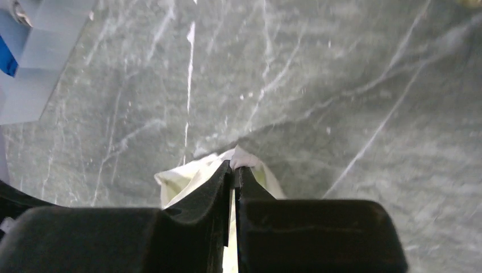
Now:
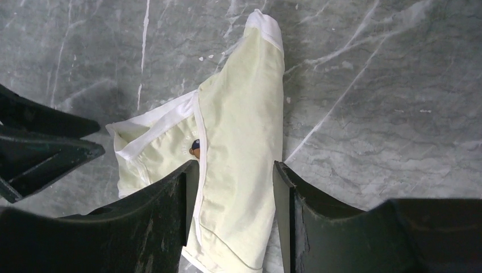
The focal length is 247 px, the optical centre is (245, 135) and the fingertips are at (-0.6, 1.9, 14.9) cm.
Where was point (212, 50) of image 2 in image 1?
[251, 89]
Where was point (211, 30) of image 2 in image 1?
[249, 71]
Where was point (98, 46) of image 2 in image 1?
[149, 92]
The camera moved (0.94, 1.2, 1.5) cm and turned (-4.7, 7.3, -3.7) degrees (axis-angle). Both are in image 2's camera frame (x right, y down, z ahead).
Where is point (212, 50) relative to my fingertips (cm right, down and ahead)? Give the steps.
Match in image 1: (251, 89)
Lens distortion: small
Corrected for the turn = (251, 89) rotated by (4.7, -7.3, 3.7) degrees = (223, 67)
Shift in y = 67 - 50 = 17 px
Pixels from centre = 67 - 135 = -68 px
Depth = (focal length * move down - pixels from centre * move ahead) / shift = (247 * 1.2 - (-68) * 1.5) / 17 = (296.4 - (-102)) / 17 = 398.4 / 17 = 23.4 cm
Right of the camera = (x - centre x) * depth / focal length = (212 - 245) * 23.4 / 247 = -3.1 cm
Down from the camera = (y - centre y) * depth / focal length = (50 - 135) * 23.4 / 247 = -8.1 cm
From the fingertips = (right, down, depth) - fingertips = (-3.1, -8.1, 23.4) - (-0.6, 1.9, 14.9) = (-2.5, -10.0, 8.5) cm
Would closing now pinch that exact spot? no
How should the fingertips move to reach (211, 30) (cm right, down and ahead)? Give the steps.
Match in image 1: (249, 71)
Lens distortion: small
Corrected for the turn = (249, 71) rotated by (4.7, -7.3, 3.7) degrees = (222, 48)
Shift in y = 48 - 30 = 18 px
Pixels from centre = 48 - 135 = -87 px
Depth = (focal length * move down - pixels from centre * move ahead) / shift = (247 * 1.2 - (-87) * 1.5) / 18 = (296.4 - (-130.5)) / 18 = 426.9 / 18 = 23.7 cm
Right of the camera = (x - centre x) * depth / focal length = (211 - 245) * 23.7 / 247 = -3.3 cm
Down from the camera = (y - centre y) * depth / focal length = (30 - 135) * 23.7 / 247 = -10.1 cm
From the fingertips = (right, down, depth) - fingertips = (-3.3, -10.1, 23.7) - (-0.6, 1.9, 14.9) = (-2.7, -12.0, 8.8) cm
Would closing now pinch that exact spot? no
